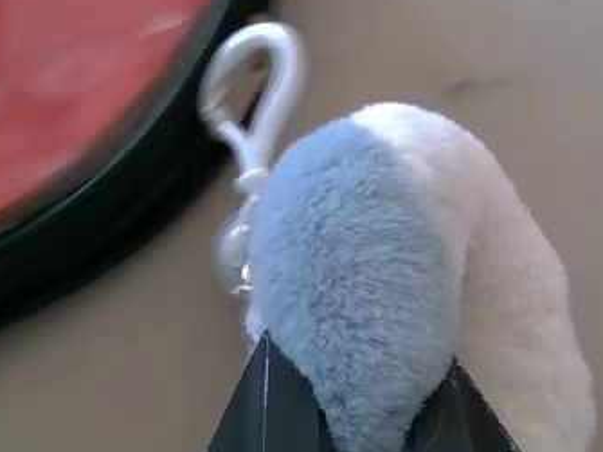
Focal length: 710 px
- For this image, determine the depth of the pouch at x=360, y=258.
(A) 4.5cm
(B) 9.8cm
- B
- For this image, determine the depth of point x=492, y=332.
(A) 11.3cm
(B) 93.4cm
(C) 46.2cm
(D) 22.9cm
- A
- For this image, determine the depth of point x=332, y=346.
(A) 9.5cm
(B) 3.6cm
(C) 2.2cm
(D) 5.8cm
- A
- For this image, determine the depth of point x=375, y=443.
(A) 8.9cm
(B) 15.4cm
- A
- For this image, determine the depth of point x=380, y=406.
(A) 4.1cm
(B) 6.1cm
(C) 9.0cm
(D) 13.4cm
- C
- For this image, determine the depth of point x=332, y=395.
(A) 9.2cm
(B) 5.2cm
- A
